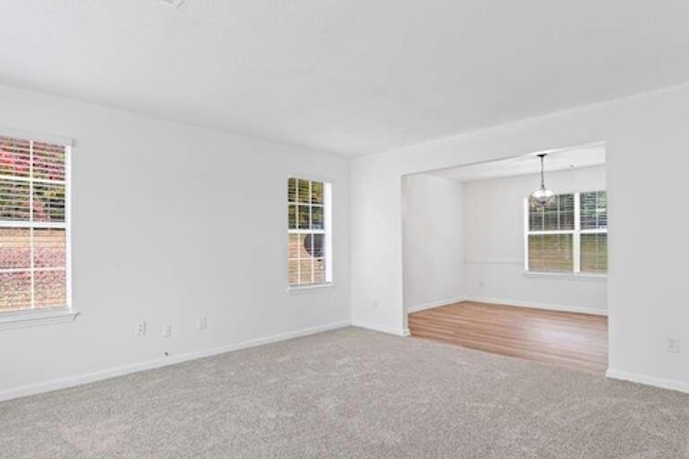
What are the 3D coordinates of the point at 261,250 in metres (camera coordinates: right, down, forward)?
(-1.03, 0.26, 4.95)

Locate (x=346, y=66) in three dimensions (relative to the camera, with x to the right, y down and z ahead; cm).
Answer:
(0, -118, 305)

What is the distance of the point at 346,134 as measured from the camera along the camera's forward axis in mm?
4870

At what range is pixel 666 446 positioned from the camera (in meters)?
2.61

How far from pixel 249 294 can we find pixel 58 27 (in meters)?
3.22

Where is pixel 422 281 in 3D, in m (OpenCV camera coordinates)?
(1.45, 1.01, 8.03)

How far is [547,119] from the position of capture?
4396 mm

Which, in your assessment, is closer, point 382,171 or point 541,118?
point 541,118

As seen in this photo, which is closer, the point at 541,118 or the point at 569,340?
the point at 541,118

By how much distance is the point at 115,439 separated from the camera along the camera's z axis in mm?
2417

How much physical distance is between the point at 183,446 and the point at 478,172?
22.7 ft

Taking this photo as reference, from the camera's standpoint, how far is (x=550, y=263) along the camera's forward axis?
8.05 metres

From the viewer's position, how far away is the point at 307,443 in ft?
8.07

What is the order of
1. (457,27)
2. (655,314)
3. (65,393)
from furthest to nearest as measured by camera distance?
(655,314) > (65,393) > (457,27)

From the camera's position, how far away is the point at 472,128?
15.7 ft

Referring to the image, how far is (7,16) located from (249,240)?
306 cm

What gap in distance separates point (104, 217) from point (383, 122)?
9.68 ft

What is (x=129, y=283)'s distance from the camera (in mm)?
3733

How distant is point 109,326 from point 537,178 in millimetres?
7539

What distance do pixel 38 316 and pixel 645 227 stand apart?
5.21 m

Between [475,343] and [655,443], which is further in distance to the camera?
[475,343]

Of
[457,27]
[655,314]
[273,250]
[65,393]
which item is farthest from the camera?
[273,250]

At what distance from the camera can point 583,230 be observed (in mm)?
7774
